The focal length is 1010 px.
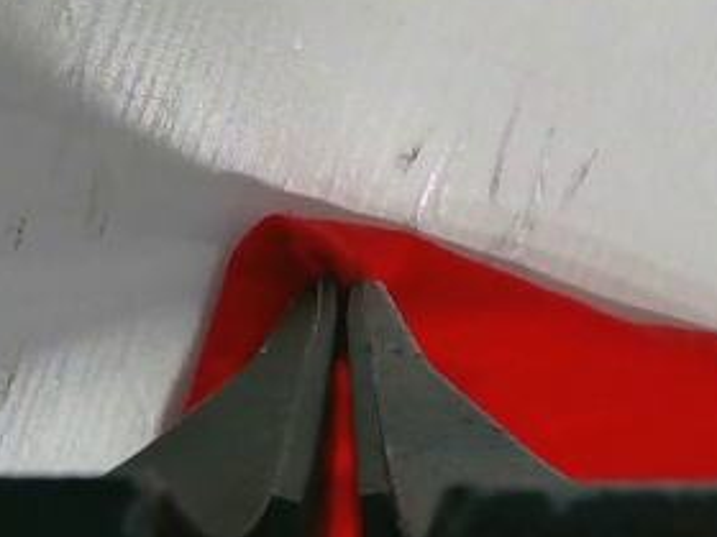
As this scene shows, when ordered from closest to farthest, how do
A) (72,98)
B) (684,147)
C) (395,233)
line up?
(72,98), (395,233), (684,147)

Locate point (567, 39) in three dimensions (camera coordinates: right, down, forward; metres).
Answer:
(0.035, -0.039, 0.167)

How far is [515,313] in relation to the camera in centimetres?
17.8

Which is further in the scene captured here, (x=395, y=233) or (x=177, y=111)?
(x=395, y=233)

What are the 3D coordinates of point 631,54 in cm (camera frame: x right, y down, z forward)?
(4.9, -3.8, 17.7)

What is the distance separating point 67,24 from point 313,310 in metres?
0.047

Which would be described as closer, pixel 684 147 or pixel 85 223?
pixel 85 223

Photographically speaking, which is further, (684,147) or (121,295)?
(684,147)

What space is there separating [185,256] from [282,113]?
2.5 centimetres

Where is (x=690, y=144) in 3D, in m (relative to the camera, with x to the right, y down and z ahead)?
(0.065, -0.024, 0.194)

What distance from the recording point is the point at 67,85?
0.125 meters

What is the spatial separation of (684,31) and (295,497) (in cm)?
13.9

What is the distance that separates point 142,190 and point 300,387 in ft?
0.158

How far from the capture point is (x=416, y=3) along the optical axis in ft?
0.487

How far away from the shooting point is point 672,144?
0.192 m

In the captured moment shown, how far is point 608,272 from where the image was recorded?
0.644 ft

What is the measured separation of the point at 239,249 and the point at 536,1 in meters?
0.063

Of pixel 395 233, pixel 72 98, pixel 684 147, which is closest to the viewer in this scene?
pixel 72 98

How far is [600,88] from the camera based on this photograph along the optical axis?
176 mm

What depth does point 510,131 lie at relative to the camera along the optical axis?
16.8 cm

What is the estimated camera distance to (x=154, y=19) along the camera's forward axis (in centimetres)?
12.8

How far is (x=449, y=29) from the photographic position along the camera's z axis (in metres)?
0.153

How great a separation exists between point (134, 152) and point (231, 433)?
0.057m
